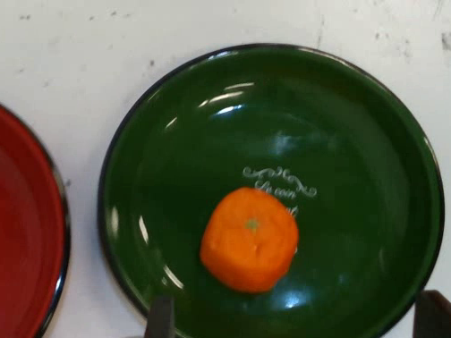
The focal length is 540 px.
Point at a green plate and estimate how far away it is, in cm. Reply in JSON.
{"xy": [292, 122], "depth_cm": 40.3}
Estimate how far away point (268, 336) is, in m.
0.35
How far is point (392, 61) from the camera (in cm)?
42.0
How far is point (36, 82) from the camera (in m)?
0.42
